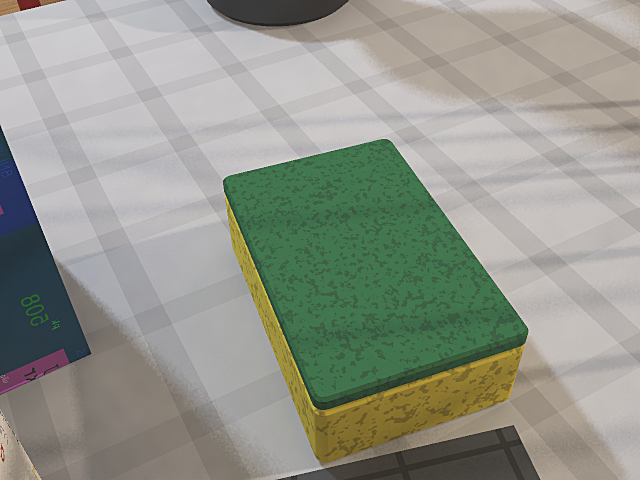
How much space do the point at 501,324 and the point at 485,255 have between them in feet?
0.24

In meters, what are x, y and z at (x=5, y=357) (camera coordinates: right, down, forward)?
(-0.102, 0.038, 0.235)

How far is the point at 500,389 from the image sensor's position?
0.23m

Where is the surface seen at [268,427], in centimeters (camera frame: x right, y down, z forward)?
(-1.7, 6.1, 23.4)

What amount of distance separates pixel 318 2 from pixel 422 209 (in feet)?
0.69

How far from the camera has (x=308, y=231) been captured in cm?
24.7

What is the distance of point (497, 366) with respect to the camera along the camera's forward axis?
0.22 meters

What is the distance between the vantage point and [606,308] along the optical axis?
267 mm

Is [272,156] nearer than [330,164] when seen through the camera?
No

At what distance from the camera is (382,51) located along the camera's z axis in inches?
15.84

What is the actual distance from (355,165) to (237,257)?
5.9cm

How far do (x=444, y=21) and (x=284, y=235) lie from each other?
0.776 ft

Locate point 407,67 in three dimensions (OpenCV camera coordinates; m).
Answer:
(0.047, -0.093, 0.390)

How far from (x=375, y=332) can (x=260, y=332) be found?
6.1 cm

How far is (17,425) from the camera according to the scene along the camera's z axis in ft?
0.78

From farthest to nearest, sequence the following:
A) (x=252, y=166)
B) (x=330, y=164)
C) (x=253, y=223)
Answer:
(x=252, y=166), (x=330, y=164), (x=253, y=223)

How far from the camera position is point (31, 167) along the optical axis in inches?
13.15

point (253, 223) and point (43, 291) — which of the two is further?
point (253, 223)

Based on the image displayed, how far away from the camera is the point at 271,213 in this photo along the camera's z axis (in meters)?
0.25

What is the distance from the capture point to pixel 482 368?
0.712 ft

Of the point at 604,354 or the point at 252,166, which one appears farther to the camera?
the point at 252,166

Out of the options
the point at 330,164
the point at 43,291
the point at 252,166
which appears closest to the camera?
the point at 43,291

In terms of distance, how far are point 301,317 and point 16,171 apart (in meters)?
0.09
